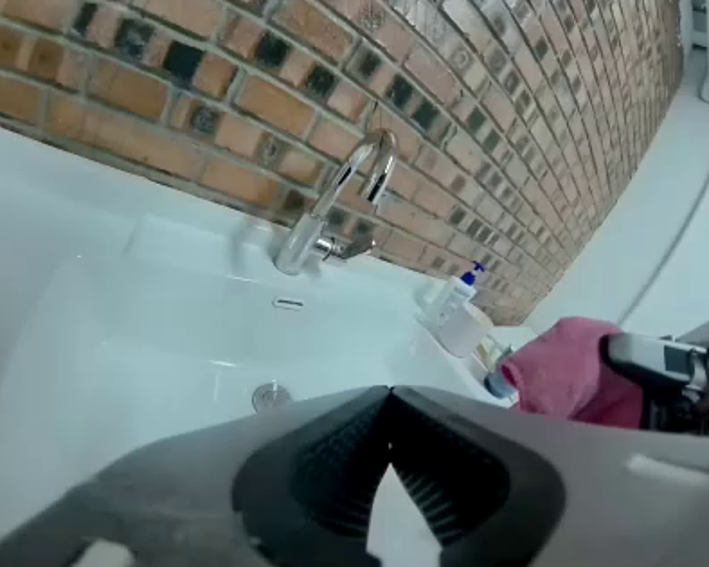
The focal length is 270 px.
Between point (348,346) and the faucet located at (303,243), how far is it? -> Looks like 17.9 cm.
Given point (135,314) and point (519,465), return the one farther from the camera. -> Point (135,314).
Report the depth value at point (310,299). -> 43.5 cm or so.
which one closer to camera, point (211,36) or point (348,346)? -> Looks like point (211,36).
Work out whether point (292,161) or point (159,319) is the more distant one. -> Point (292,161) is farther.
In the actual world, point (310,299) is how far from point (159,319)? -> The distance is about 21.7 cm.
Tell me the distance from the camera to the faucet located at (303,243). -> 41.5 cm.
